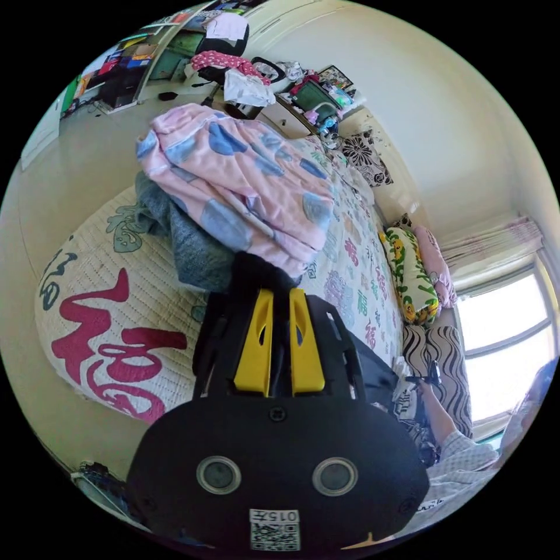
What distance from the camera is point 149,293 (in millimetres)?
198

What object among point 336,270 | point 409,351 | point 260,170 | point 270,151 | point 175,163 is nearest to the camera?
point 175,163

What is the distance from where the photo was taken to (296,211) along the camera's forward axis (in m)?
0.19

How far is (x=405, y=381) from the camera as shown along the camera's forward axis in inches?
29.38

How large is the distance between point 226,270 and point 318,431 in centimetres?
16.4

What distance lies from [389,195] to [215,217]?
2.42 m

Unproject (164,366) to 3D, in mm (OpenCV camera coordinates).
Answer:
(-172, 117, 184)

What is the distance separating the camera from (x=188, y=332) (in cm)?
23.4

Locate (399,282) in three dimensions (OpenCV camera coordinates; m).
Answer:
(1.155, -0.035, 1.379)

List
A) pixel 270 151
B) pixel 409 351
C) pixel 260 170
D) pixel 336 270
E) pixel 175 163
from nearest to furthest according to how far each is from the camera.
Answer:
1. pixel 175 163
2. pixel 260 170
3. pixel 270 151
4. pixel 336 270
5. pixel 409 351

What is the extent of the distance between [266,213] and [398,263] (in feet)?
5.59

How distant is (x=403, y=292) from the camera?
51.79 inches

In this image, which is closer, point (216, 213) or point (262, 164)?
point (216, 213)

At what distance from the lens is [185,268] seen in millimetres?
159

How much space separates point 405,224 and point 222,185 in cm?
249.6

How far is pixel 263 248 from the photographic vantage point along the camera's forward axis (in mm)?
182

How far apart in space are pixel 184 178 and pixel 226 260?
10.2 cm

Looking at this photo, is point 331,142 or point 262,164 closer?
point 262,164

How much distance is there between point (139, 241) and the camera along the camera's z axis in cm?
19.9

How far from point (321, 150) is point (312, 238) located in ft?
4.69

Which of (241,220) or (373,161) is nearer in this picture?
(241,220)

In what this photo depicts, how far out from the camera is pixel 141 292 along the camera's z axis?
0.19 metres

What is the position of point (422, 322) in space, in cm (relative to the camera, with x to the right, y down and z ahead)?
(153.3, 40.3, 138.2)
